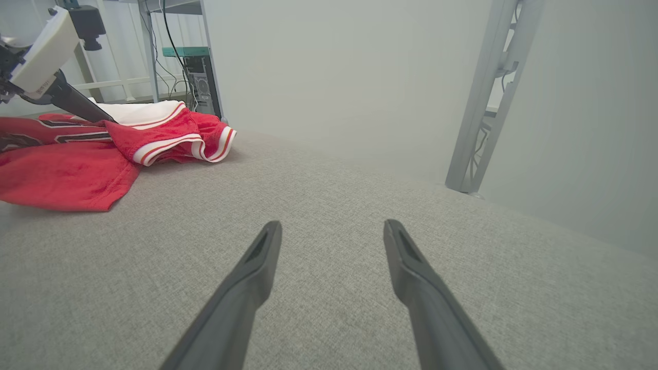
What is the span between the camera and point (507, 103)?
0.466m

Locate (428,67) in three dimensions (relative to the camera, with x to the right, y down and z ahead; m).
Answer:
(0.206, -0.286, 0.520)

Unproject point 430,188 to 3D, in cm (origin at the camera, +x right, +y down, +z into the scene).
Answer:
(12.1, -2.0, 30.5)

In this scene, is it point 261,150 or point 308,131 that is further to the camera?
point 308,131

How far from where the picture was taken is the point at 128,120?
0.337m

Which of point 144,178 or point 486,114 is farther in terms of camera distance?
point 486,114

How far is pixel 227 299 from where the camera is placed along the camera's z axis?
70 mm

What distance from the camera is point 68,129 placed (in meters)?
0.264

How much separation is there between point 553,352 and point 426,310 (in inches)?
4.89

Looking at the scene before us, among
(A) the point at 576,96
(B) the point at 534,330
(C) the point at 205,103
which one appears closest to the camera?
(B) the point at 534,330

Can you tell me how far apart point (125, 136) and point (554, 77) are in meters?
0.636

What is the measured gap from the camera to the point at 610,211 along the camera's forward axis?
1.382 feet

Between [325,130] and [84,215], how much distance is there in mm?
638

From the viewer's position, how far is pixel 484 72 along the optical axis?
465 millimetres

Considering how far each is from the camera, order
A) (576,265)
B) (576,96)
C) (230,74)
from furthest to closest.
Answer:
(230,74), (576,96), (576,265)

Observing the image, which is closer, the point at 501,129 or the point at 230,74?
the point at 501,129

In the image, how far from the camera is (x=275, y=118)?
922 millimetres

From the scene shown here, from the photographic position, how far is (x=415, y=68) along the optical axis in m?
0.538

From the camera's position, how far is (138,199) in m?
0.259

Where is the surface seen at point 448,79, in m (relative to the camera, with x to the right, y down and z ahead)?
(0.240, -0.254, 0.506)

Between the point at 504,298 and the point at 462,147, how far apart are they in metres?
0.466

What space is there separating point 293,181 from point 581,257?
27.6 cm

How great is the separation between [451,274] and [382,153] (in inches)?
21.37
